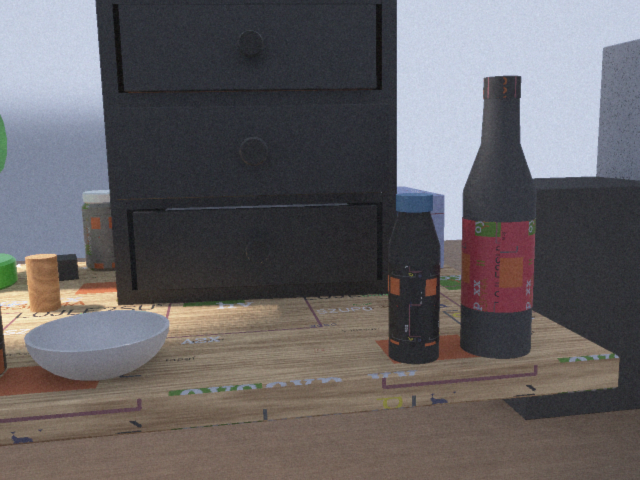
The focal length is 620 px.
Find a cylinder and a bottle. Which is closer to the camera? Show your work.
Cylinder: pixel (43, 283), depth: about 68.4 cm
Bottle: pixel (498, 232), depth: about 50.3 cm
Compare the depths: 50.3 < 68.4
Closer: bottle
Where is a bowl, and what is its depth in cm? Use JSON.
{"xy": [97, 337], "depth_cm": 55.1}
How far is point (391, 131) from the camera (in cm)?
71.0
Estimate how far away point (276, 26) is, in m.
0.67
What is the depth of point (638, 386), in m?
2.09
